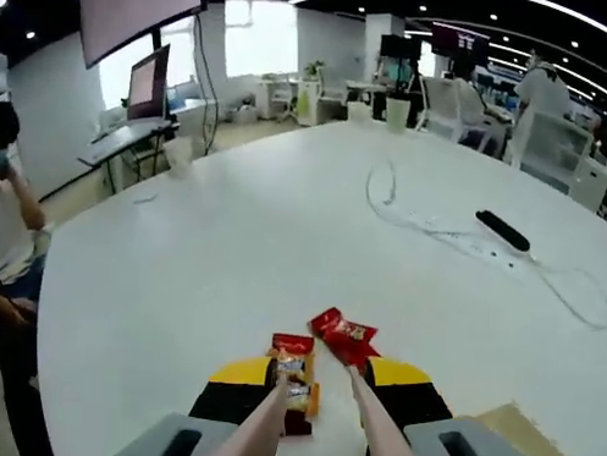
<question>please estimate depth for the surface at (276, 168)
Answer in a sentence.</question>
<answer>From where the picture was taken, the surface at (276, 168) is about 21.7 inches away.</answer>
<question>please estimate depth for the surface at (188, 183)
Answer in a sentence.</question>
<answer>From where the picture was taken, the surface at (188, 183) is about 20.2 inches away.</answer>
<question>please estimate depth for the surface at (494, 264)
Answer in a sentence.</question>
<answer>From where the picture was taken, the surface at (494, 264) is about 11.2 inches away.</answer>
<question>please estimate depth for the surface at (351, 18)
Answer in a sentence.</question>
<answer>From where the picture was taken, the surface at (351, 18) is about 180.4 inches away.</answer>
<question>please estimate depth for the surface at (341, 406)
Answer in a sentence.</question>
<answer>From where the picture was taken, the surface at (341, 406) is about 6.6 inches away.</answer>
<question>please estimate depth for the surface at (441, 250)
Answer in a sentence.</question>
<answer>From where the picture was taken, the surface at (441, 250) is about 12.4 inches away.</answer>
